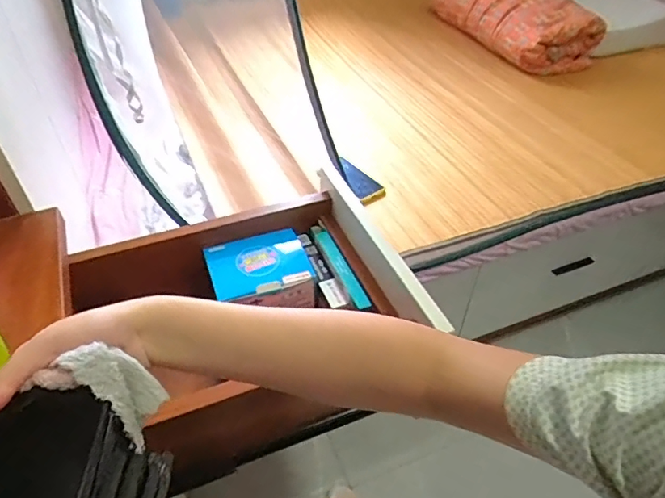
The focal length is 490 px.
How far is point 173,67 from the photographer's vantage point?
1322 millimetres

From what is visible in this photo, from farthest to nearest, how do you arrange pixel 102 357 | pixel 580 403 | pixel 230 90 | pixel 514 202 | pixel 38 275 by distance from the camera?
pixel 230 90 > pixel 514 202 > pixel 38 275 > pixel 102 357 > pixel 580 403

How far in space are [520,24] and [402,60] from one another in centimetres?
36.4

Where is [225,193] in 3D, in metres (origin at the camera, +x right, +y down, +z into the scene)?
(-0.228, -0.118, 1.047)

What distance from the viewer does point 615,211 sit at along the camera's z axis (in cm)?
110.9

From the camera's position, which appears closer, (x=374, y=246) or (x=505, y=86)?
(x=374, y=246)

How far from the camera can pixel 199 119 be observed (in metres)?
1.256

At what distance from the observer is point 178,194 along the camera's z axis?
97.7 centimetres

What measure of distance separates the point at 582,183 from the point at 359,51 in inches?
34.52

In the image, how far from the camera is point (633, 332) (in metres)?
1.562

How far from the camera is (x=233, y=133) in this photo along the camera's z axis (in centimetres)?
136.1

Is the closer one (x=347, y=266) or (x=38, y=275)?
(x=38, y=275)

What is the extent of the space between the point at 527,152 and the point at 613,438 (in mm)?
1112

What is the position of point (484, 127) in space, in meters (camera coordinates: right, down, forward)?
(0.406, -0.326, 1.341)

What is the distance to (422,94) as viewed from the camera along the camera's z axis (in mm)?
1453

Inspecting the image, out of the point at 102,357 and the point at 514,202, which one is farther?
the point at 514,202

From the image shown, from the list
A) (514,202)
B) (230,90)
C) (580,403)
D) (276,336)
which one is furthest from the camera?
(230,90)

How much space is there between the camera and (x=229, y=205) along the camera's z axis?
3.372 feet

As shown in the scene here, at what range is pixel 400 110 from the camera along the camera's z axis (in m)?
1.395

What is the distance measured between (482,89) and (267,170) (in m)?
0.716

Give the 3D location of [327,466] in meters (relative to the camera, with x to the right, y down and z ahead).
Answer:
(-0.012, 0.529, 1.177)

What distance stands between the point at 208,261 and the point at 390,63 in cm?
120.5

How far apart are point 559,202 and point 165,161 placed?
0.837 m
